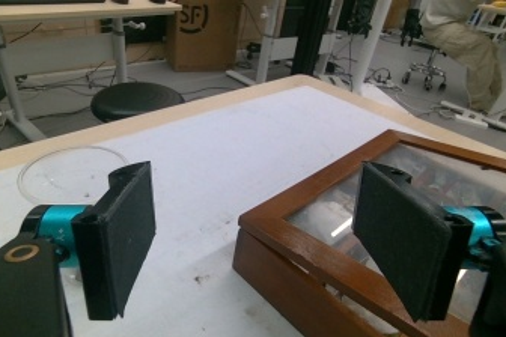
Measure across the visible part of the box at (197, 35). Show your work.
Actual span ≈ 55.4 cm
Endpoints: (167, 35), (237, 35)
Apparent span = 237 − 167 = 70 px
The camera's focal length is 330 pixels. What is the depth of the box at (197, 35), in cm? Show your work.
Distance from the camera = focal length × actual span ÷ apparent span = 330 × 55.4 ÷ 70 = 261.2 cm
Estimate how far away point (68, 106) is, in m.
1.937
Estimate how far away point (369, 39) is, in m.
2.056
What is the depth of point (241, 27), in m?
2.903
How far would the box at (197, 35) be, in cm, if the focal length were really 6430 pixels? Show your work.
Distance from the camera = focal length × actual span ÷ apparent span = 6430 × 55.4 ÷ 70 = 5088.9 cm
